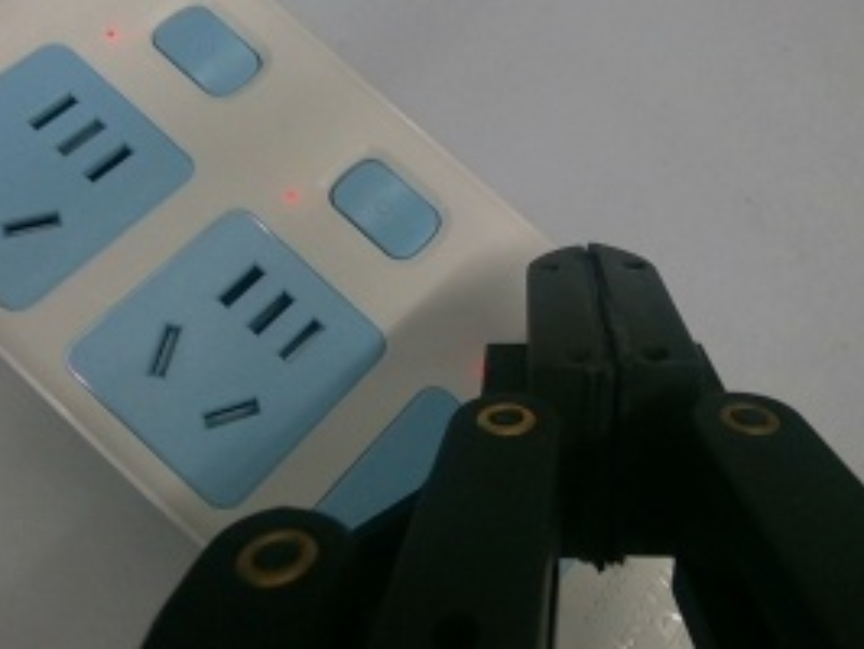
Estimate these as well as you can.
- Teleop here, how wide is the small blue button @ 196,40 so I can set the jaws? Roughly is fine.
- about 1 cm
- Where along the depth axis is the small blue button @ 196,40, counting from the camera? Roughly is fine.
- about 12 cm
